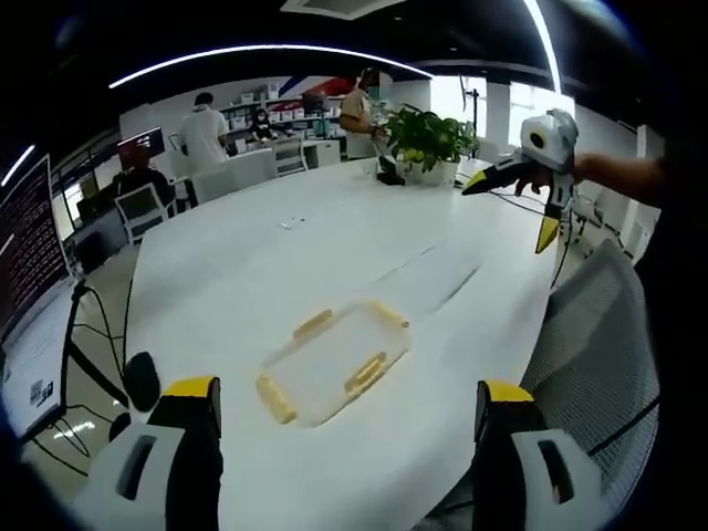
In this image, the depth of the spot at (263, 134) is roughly 4.19 m.
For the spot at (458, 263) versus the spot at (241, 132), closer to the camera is the spot at (458, 263).
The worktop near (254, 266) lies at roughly 0.45 m from the camera.
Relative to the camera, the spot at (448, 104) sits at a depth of 4.35 m.
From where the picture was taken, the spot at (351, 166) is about 1.20 m away.
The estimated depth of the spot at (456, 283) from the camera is 0.38 m.
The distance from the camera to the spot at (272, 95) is 4.44 m.
